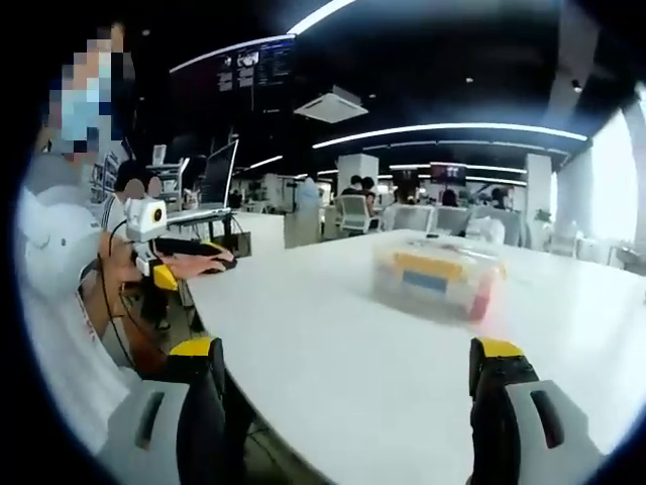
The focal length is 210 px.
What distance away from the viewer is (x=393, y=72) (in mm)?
2172

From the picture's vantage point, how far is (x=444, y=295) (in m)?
0.316

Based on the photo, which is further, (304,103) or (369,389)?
(304,103)

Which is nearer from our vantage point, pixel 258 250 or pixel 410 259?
pixel 410 259

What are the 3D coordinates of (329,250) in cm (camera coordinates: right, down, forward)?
(-5.0, 0.6, 75.7)

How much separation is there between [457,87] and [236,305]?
3.617 meters

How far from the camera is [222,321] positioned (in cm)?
27.3

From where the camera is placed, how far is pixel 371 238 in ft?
3.258

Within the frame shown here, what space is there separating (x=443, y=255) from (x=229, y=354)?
1.127ft

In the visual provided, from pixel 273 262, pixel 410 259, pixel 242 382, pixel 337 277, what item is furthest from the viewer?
pixel 273 262

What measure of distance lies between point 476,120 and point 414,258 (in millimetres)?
4393

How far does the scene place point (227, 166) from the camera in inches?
25.49

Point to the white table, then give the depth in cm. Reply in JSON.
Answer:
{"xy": [333, 354], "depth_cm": 23.1}

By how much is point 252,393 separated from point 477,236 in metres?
1.482

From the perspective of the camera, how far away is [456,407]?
0.453 feet

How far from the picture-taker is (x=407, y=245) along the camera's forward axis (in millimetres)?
397

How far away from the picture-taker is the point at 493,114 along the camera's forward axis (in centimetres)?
261.8

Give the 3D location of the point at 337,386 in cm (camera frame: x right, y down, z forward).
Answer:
(-0.6, 13.5, 18.0)

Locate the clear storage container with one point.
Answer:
(436,275)
